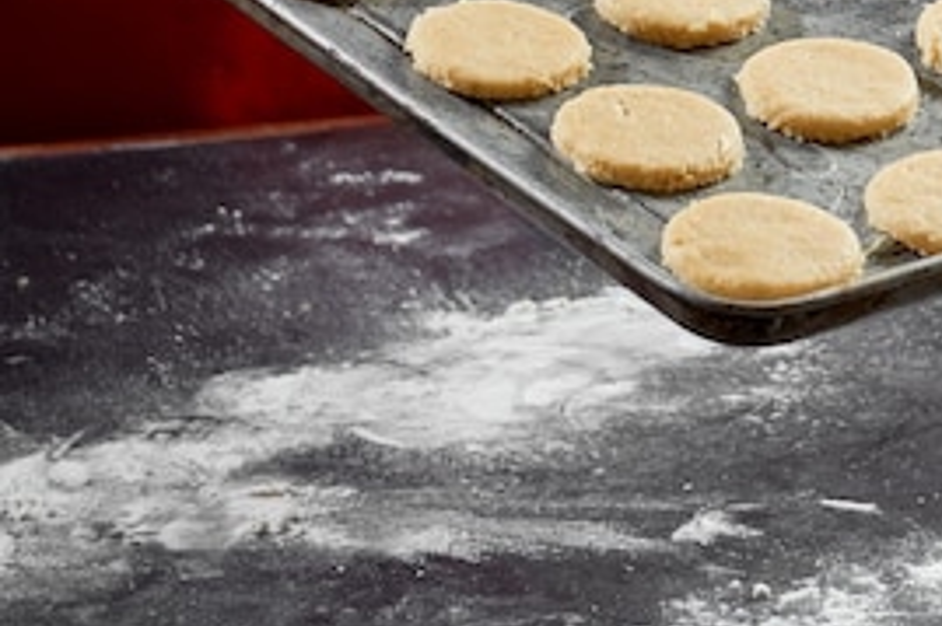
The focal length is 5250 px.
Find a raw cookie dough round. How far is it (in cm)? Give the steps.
Pixel: (761, 246)
Edge pixels: (663, 239), (859, 253)
Span in pixels = sqrt((859 - 663)**2 + (253 - 239)**2) = 196 px
Actual span ~ 5.5 cm
Depth = focal length * actual span / span in pixels = 5250 * 5.5 / 196 = 147.3 cm
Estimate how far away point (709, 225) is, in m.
1.482
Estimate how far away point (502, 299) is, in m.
1.634
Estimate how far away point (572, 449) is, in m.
1.549
